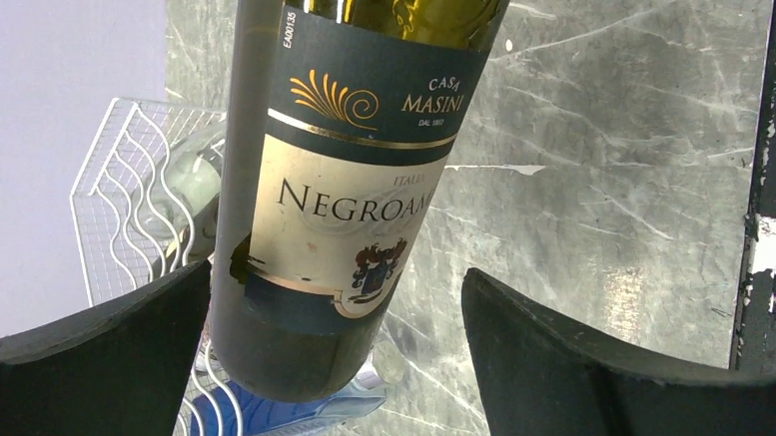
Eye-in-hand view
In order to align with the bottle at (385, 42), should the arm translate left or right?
right
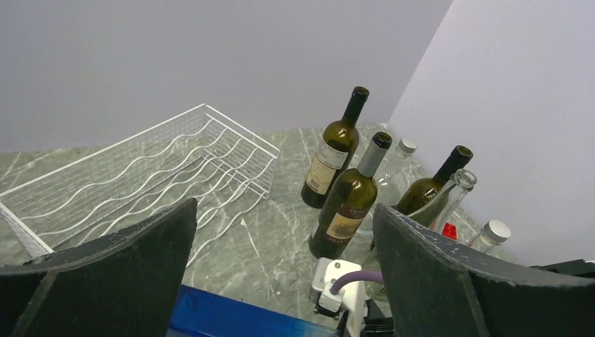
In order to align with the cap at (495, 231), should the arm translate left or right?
right
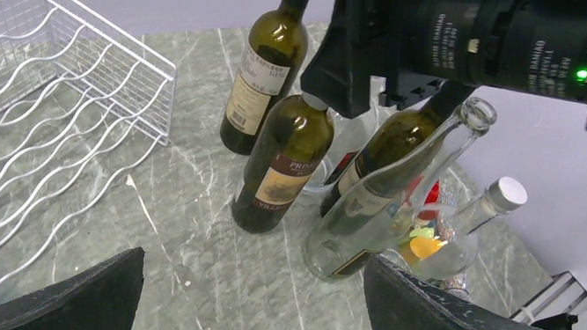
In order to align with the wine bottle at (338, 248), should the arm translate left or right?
right
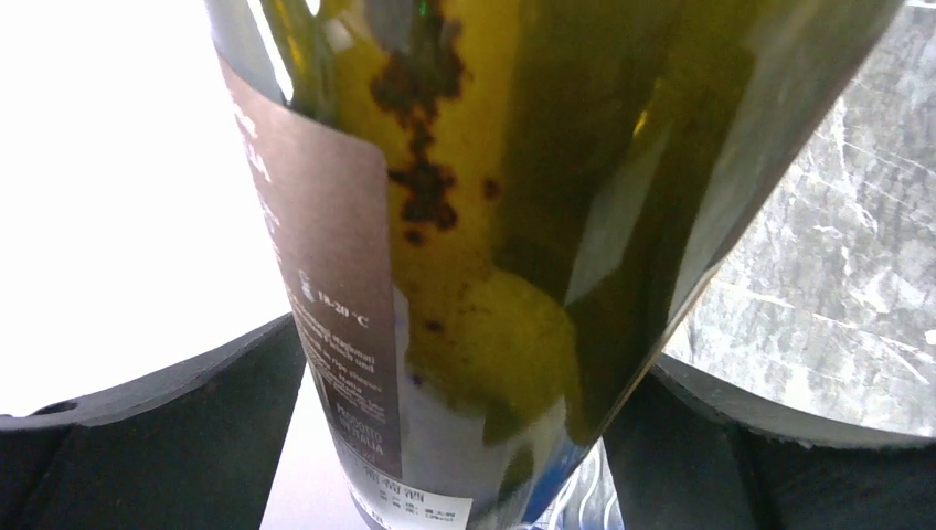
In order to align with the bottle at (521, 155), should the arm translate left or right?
right
